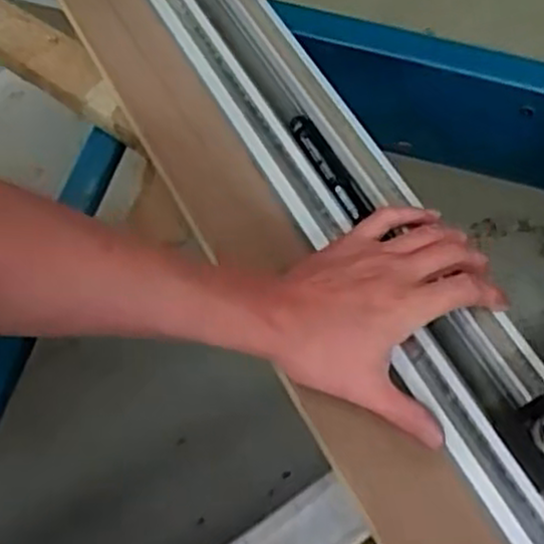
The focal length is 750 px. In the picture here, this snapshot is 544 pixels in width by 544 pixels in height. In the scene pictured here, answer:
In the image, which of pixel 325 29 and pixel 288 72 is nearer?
pixel 288 72

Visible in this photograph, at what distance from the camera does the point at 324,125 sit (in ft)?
1.922

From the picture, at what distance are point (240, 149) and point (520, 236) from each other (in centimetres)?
118.4

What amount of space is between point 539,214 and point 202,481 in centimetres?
90.6

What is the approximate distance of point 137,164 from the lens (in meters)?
0.714

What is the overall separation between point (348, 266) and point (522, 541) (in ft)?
0.651

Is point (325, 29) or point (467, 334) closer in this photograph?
point (467, 334)

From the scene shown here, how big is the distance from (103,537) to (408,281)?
3.377 feet

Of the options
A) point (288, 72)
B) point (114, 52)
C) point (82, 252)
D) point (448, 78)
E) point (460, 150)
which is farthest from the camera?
point (460, 150)

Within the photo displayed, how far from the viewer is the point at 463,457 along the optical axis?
0.486 meters

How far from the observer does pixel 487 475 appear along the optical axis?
0.479 metres

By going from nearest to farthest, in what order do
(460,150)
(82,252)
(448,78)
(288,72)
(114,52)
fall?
1. (82,252)
2. (288,72)
3. (114,52)
4. (448,78)
5. (460,150)

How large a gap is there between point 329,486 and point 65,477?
3.120ft

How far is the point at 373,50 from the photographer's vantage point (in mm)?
1113

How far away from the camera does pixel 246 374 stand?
55.67 inches

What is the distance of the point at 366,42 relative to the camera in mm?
1112

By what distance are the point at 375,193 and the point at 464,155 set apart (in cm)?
73.8

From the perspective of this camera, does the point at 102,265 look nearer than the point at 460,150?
Yes

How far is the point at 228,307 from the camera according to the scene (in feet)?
1.525

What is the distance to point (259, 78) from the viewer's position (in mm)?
630

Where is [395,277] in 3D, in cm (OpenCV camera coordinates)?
(8.2, 0.3, 49.4)

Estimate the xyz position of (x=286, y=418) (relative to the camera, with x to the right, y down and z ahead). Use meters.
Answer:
(0.029, 0.261, 1.399)

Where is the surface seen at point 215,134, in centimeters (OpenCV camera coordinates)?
(-4.8, -11.8, 64.3)
